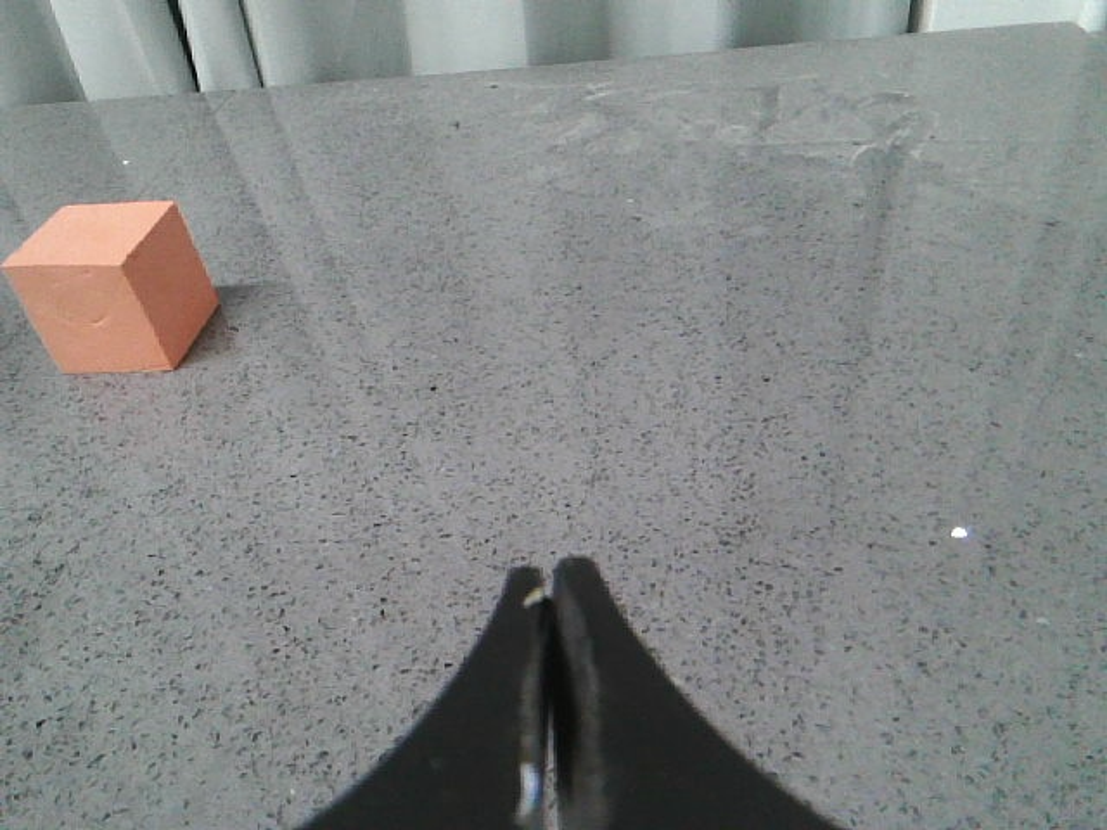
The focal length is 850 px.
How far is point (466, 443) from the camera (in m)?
0.36
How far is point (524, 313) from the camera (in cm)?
43.0
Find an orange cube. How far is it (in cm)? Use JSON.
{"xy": [109, 280], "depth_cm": 38.6}
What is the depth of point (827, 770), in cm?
24.0
